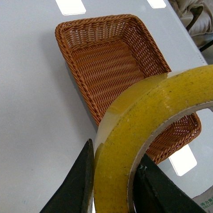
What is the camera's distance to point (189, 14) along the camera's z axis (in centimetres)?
108.6

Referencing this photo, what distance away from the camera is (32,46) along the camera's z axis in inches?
15.67

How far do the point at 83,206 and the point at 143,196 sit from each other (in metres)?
0.027

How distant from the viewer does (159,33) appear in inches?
23.83

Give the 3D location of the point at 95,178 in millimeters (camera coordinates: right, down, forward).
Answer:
(-5, 31, 75)

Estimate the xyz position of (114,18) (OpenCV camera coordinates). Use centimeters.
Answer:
(1.7, -21.5, 43.3)

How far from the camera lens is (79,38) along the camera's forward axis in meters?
0.416

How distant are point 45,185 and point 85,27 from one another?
1.118 ft

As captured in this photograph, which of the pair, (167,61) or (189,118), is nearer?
(189,118)

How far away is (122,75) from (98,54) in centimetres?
8.0

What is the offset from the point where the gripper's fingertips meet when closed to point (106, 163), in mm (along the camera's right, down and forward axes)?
(-1, 1, -27)

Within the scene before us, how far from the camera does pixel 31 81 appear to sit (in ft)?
1.204

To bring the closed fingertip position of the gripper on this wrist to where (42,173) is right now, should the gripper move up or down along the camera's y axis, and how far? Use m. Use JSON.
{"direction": "down", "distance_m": 0.098}

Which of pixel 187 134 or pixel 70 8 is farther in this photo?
pixel 70 8

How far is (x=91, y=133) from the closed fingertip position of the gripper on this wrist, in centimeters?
27.5

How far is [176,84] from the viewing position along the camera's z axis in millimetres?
73

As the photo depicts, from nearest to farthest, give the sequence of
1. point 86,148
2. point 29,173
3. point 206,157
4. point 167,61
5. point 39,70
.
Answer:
1. point 86,148
2. point 29,173
3. point 39,70
4. point 206,157
5. point 167,61

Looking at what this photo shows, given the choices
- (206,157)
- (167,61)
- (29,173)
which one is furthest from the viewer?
(167,61)

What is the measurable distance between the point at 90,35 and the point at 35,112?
22.8 centimetres

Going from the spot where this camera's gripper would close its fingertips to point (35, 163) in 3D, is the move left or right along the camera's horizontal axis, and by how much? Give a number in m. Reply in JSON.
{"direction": "left", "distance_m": 0.131}

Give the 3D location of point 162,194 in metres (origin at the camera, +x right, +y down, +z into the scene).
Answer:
(0.019, 0.031, 0.063)

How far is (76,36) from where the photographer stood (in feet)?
1.340

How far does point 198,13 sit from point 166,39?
67.7cm

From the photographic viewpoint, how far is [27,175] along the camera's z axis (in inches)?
11.76

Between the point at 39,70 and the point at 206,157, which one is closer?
the point at 39,70

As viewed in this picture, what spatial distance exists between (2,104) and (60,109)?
0.111m

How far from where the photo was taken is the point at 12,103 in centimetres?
33.5
